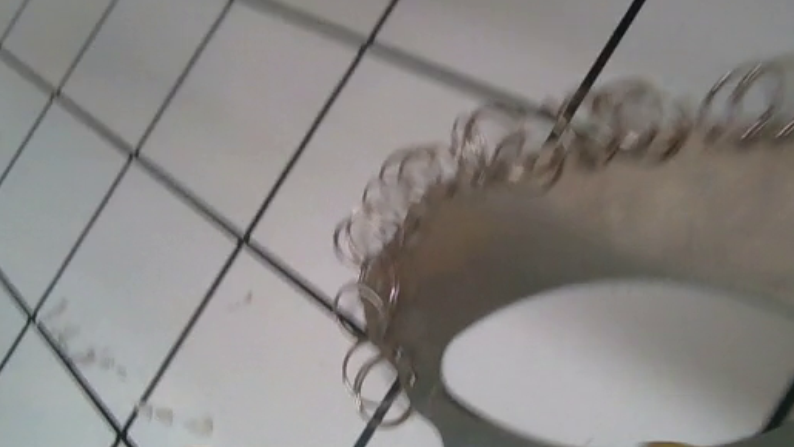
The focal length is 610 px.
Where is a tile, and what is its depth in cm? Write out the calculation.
Position in the image: (264, 77)
Opposite edges: (193, 189), (295, 27)
Size in the image = √((295 - 193)² + (189 - 27)²) = 191 px
Real size ≈ 9.0 cm
Distance = focal length × real size / size in the image = 610 × 9.0 / 191 = 28.7 cm
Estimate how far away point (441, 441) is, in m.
0.198
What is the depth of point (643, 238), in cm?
18.8
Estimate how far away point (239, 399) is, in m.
0.240
